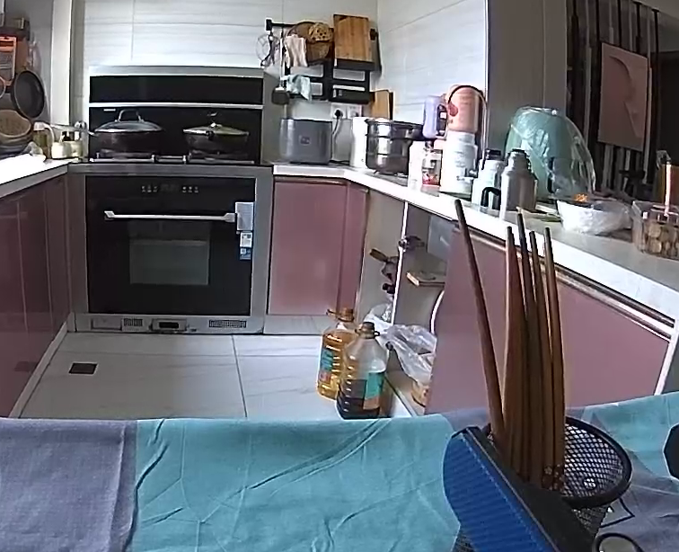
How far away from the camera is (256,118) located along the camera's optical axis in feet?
8.552

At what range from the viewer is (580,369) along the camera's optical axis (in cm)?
91.7

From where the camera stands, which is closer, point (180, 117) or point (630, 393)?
point (630, 393)

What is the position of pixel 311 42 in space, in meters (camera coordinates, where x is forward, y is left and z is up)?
(2.680, 0.106, 1.194)

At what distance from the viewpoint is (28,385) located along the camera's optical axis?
161.0 centimetres

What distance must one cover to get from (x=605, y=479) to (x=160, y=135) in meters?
2.455

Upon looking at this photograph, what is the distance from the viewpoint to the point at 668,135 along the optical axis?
357.1 cm

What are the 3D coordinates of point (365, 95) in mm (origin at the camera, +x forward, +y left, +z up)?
(2843, -161, 948)

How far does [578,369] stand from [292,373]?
1.425 metres

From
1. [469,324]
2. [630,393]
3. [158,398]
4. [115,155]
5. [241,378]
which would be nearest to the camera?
[630,393]

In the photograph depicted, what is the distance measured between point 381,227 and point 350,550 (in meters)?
1.819

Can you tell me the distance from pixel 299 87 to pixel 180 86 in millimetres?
603

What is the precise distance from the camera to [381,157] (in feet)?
7.187

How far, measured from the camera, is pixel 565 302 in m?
0.977

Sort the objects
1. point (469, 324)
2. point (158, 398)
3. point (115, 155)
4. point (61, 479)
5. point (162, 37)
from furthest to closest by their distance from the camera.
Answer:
1. point (162, 37)
2. point (115, 155)
3. point (158, 398)
4. point (469, 324)
5. point (61, 479)

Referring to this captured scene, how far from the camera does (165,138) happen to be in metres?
2.409

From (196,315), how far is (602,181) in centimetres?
283.2

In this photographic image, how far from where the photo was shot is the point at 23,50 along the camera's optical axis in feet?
7.435

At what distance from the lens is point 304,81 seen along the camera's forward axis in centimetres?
271.4

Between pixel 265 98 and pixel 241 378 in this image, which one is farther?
pixel 265 98

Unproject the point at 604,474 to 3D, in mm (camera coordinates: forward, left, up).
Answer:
(261, -148, -103)

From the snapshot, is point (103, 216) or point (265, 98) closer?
point (103, 216)

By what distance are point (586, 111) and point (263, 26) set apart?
2.180m
